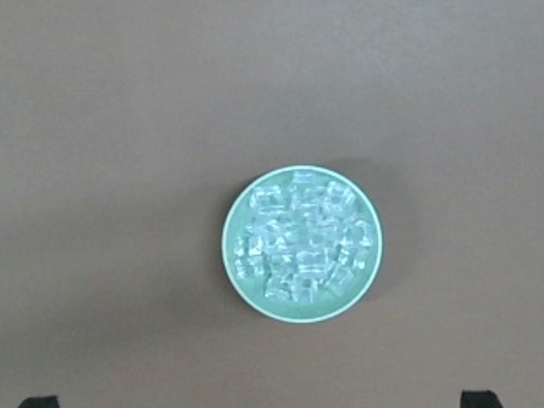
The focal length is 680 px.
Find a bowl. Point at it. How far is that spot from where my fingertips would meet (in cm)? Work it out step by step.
Where the fingertips would meet: at (262, 405), depth ≈ 16.4 cm
Bowl: at (304, 246), depth ≈ 58.2 cm
Forward = object depth − fingertip depth = 58.2 − 16.4 = 41.8 cm
Right of the fingertips ≈ 0.8 cm
Down from the fingertips ≈ 1.5 cm
Total distance = √(forward² + right² + down²) = √(41.8² + 0.8² + 1.5²) = 41.8 cm
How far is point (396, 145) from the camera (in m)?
0.612
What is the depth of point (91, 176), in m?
0.607
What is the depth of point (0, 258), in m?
0.612
